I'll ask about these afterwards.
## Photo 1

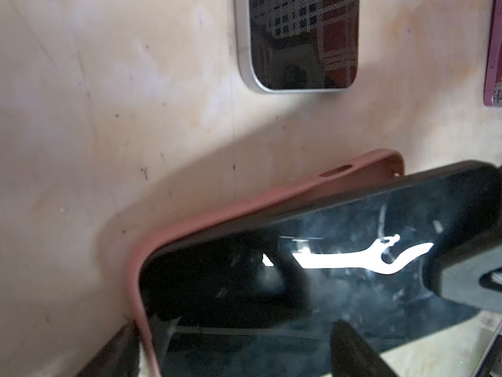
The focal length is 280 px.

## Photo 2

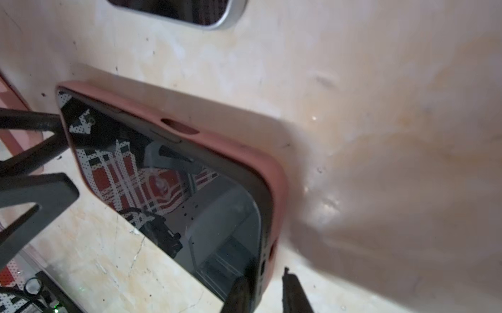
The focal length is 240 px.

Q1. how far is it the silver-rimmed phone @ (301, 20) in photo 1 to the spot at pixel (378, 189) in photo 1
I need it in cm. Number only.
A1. 7.1

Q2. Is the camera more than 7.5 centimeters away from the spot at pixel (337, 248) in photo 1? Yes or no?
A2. yes

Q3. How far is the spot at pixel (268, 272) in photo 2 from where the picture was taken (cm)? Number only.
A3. 10.0

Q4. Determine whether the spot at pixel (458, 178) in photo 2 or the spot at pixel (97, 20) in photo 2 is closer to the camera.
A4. spot at pixel (458, 178) in photo 2

